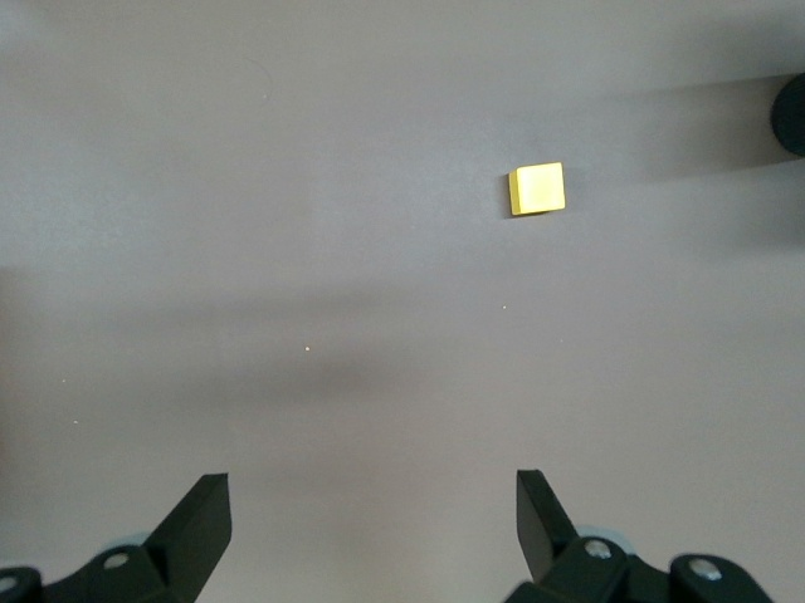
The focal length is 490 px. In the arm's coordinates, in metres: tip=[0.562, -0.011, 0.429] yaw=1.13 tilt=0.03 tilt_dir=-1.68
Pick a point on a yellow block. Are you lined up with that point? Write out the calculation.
Yellow block: at (535, 185)
Spot straight below the gripper: (404, 307)
Gap right in the picture ≈ 0.144 m
Gap up in the picture ≈ 0.139 m
Picture right, in the arm's axes = (cos(yaw), sin(yaw)) = (cos(1.13), sin(1.13)) = (0.427, 0.904)
Picture up, in the arm's axes = (-sin(yaw), cos(yaw)) = (-0.904, 0.427)
Move = gap right × picture right + gap up × picture up = 0.144 × (0.427, 0.904) + 0.139 × (-0.904, 0.427) = (-0.064, 0.190) m
New position = tip + move = (0.562, -0.011) + (-0.064, 0.190) = (0.498, 0.179) m
Length of the move = √((-0.064)² + 0.190²) = 0.200 m
Lined up (within 0.02 m)? 0.200 ≥ 0.02, so no
